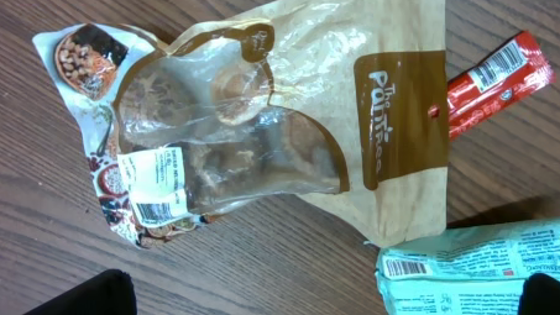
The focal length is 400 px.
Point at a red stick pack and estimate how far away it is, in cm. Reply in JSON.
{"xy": [513, 73], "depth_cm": 23.2}
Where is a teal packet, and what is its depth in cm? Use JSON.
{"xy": [450, 276], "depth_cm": 24.1}
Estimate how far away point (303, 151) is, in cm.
22.3
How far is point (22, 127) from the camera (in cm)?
25.4
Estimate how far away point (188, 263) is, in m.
0.28
